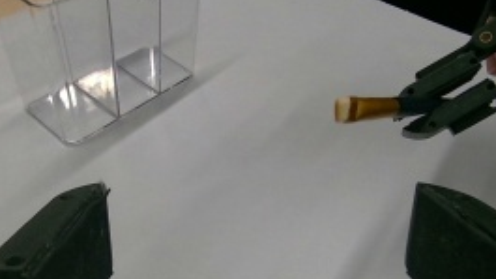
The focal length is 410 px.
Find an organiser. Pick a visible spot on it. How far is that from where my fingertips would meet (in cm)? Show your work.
Where the fingertips would meet: pixel (252, 210), depth ~ 11.4 cm
Organiser: pixel (96, 15), depth ~ 23.1 cm
Ahead = object depth - fingertip depth = 23.1 - 11.4 = 11.7 cm
Right of the fingertips ~ -7.9 cm
Down from the fingertips ~ -10.3 cm
Total distance = sqrt(ahead**2 + right**2 + down**2) = sqrt(11.7**2 + (-7.9)**2 + (-10.3)**2) = 17.5 cm
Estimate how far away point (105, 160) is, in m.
0.275
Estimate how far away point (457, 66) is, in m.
0.175
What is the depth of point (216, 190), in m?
0.268
